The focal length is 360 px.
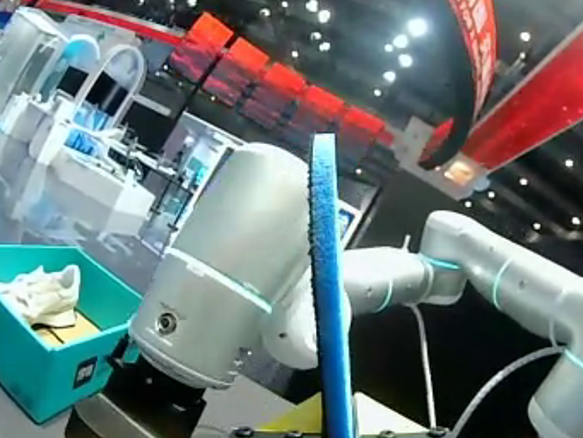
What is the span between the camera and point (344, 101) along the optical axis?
6.655 meters

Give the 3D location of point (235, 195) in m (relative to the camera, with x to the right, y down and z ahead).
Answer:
(-0.042, -0.018, 0.268)

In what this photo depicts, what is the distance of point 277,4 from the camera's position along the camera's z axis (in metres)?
5.847

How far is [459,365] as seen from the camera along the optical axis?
211.3 cm

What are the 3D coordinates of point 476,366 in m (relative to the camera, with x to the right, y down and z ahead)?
(1.249, 1.010, 2.102)

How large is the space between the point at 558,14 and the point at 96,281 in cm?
523.9

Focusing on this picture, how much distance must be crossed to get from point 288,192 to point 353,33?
6247 millimetres

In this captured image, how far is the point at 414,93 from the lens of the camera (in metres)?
5.923

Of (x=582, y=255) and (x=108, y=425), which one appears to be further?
(x=582, y=255)

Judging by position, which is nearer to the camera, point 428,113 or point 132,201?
point 132,201

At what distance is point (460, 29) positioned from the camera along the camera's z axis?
3721mm

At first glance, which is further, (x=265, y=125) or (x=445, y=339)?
(x=265, y=125)

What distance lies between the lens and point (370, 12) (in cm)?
495.4

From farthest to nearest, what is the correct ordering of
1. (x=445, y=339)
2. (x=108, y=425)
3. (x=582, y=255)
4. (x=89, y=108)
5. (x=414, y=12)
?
(x=582, y=255)
(x=89, y=108)
(x=414, y=12)
(x=445, y=339)
(x=108, y=425)

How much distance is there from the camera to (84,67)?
509.5 centimetres

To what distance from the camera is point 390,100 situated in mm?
6485

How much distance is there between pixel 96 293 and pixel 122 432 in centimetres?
65.9

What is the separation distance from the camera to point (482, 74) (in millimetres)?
4285

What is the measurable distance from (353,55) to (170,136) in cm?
357.7

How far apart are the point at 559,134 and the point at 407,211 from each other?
4.599 m

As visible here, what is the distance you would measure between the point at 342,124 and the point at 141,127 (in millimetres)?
3749

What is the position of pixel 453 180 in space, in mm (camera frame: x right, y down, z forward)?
(2903, -756, 6088)

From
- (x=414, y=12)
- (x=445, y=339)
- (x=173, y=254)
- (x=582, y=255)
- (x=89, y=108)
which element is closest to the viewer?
(x=173, y=254)
